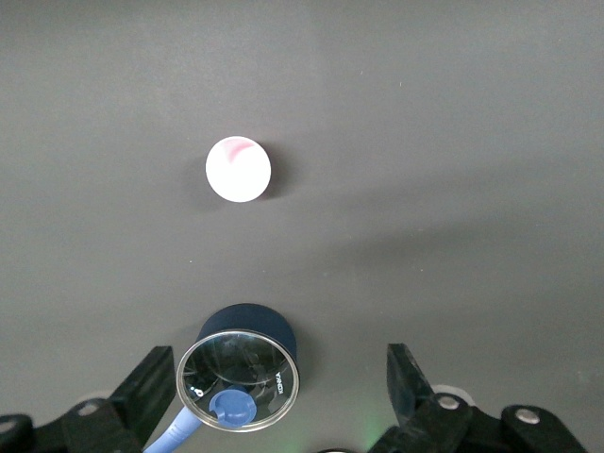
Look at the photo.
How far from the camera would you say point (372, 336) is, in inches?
Roughly 23.3 inches.

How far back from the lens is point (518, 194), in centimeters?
Somewhere near 52.5 centimeters.

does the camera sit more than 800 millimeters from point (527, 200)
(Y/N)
N

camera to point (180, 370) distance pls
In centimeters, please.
It's about 50.2 centimeters away.

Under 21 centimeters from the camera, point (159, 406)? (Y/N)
Y

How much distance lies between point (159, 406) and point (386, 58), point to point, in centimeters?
roughly 46.5 centimeters

